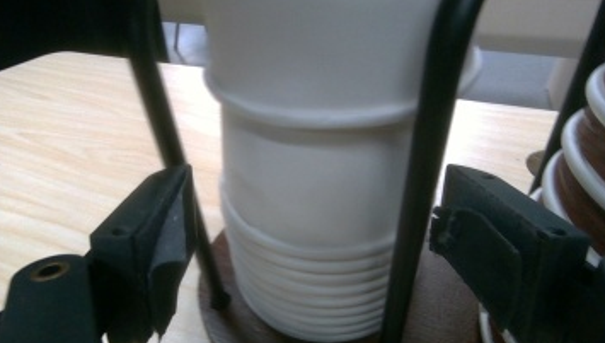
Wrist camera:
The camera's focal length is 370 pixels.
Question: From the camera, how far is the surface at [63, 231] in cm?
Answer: 19.5 centimeters

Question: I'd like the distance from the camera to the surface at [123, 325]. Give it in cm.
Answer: 6.8 centimeters

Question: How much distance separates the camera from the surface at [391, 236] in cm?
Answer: 10.6 centimeters

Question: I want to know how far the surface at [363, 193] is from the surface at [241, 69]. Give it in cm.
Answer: 4.5 centimeters

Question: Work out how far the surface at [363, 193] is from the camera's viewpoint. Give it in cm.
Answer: 9.6 centimeters

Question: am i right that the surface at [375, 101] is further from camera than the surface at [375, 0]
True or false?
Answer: True

